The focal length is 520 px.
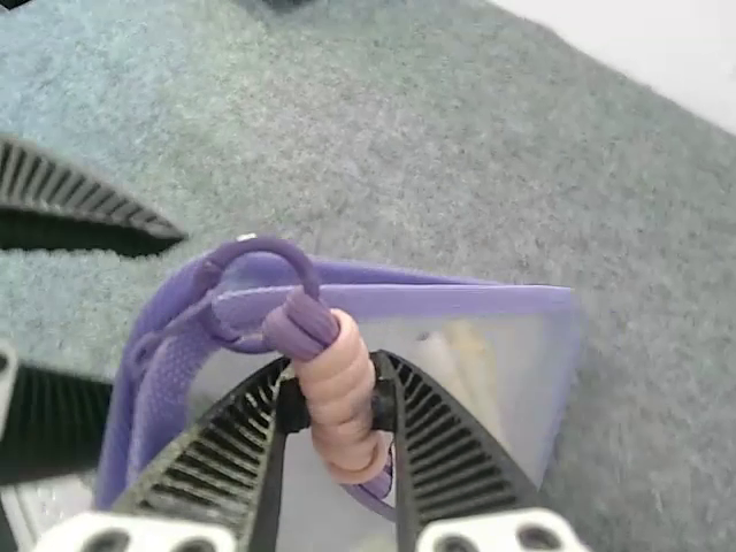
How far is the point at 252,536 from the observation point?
0.074 m

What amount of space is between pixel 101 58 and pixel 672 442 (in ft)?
1.756

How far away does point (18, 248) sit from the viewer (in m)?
0.134

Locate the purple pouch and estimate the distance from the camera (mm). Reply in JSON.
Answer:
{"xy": [495, 334], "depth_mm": 319}

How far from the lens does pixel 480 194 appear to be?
387 millimetres

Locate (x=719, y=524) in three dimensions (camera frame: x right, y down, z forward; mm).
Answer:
(179, 131, 272)

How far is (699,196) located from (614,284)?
0.112 metres

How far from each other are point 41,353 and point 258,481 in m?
0.301

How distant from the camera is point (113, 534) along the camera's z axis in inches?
2.66

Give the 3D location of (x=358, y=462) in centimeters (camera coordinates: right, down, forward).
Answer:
(-0.5, 4.1, 11.4)

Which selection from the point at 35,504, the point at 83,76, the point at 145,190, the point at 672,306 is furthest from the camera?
the point at 83,76

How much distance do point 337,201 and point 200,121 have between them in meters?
0.142

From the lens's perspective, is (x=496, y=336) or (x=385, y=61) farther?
(x=385, y=61)

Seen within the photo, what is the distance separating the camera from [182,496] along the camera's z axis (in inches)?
3.16

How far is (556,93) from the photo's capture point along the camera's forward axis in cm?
44.5

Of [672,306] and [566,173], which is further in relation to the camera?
[566,173]

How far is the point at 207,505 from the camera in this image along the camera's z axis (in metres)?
0.080

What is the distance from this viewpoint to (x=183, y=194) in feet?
1.265
